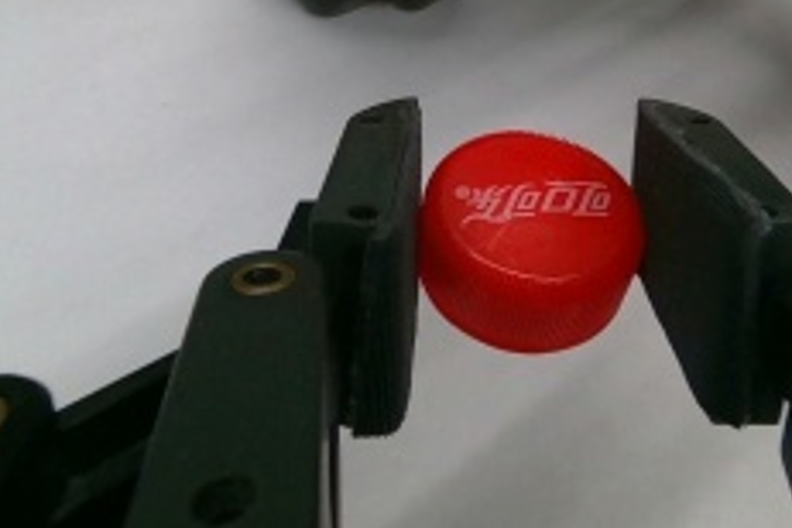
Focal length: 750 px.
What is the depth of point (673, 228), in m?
0.095
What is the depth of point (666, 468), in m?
0.154
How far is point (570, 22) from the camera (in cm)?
22.9
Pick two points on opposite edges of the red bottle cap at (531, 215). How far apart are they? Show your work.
Physical span ≈ 3.1 cm
Edges: (531, 132), (531, 351)
Apparent span = 351 - 132 = 219 px
